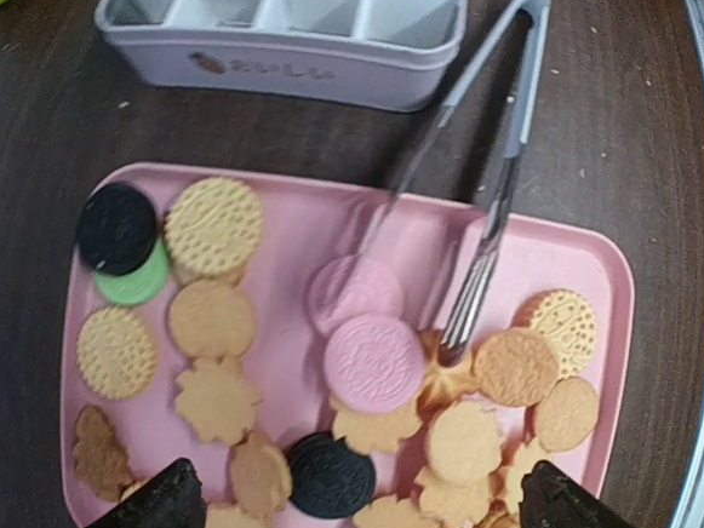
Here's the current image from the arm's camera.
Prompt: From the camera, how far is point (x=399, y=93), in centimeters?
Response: 19.1 cm

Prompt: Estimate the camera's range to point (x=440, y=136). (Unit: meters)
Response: 0.211 m

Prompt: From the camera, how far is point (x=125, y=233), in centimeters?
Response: 17.8 cm

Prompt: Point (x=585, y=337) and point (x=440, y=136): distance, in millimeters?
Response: 133 mm

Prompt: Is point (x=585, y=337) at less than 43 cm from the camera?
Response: Yes

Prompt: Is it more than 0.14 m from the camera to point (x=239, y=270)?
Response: Yes

